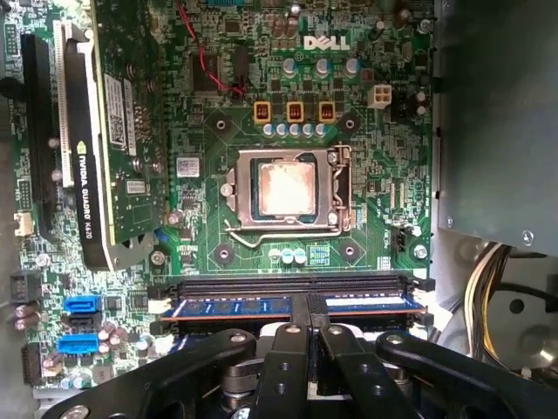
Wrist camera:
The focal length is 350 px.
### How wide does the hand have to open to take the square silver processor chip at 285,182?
1.3 inches.

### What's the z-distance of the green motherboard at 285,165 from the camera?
7.8 inches.

